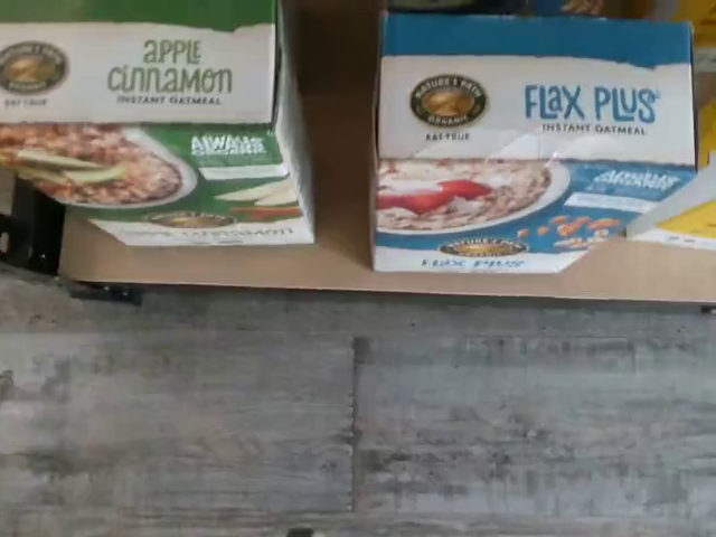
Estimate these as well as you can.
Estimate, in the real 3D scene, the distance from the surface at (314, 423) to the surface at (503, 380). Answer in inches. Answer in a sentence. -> The actual distance between the surface at (314, 423) and the surface at (503, 380) is close to 6 inches.
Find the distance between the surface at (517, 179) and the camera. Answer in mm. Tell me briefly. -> The surface at (517, 179) is at a depth of 281 millimetres.
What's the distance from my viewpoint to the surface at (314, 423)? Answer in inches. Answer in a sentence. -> Measured from the camera, the surface at (314, 423) is 21 inches away.
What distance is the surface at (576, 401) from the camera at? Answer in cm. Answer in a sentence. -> In this image, the depth of the surface at (576, 401) is roughly 52 centimetres.
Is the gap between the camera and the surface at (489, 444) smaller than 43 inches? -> Yes
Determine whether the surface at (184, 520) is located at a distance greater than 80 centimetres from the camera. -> No
